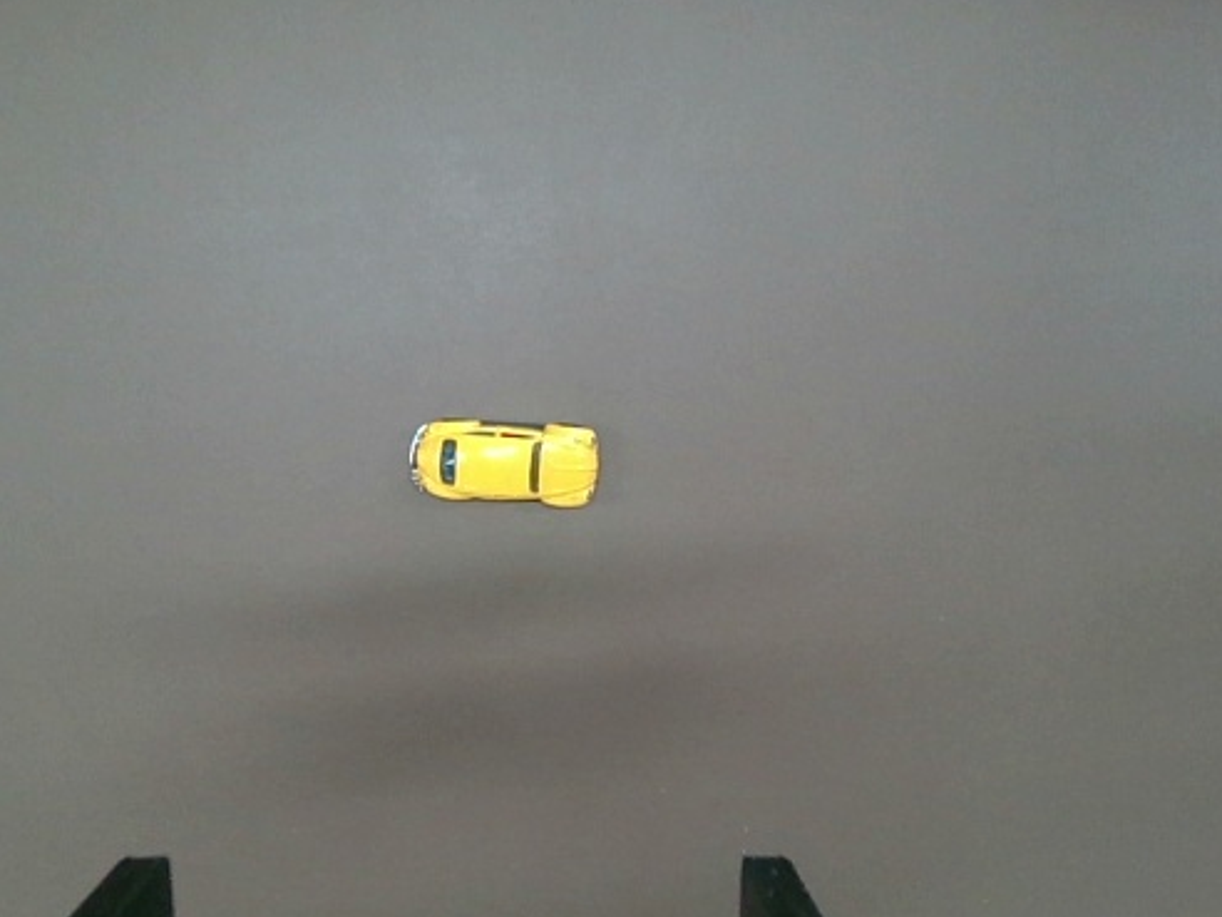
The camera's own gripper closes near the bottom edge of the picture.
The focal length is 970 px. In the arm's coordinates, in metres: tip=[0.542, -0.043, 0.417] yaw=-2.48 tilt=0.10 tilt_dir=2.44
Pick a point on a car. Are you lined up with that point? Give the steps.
Car: at (502, 465)
Spot straight below the gripper: (490, 496)
Error right in the picture ≈ 0.008 m
Error up in the picture ≈ 0.018 m
Picture right, in the arm's axes = (cos(yaw), sin(yaw)) = (cos(-2.48), sin(-2.48)) = (-0.789, -0.614)
Picture up, in the arm's axes = (-sin(yaw), cos(yaw)) = (0.614, -0.789)
Move = error right · picture right + error up · picture up = 0.008 · (-0.789, -0.614) + 0.018 · (0.614, -0.789) = (0.005, -0.019) m
Goal = tip + move = (0.542, -0.043) + (0.005, -0.019) = (0.547, -0.062) m
Distance to move = √(0.005² + (-0.019)²) = 0.01965 m
Lined up (within 0.02 m)? 0.01965 < 0.02, so yes
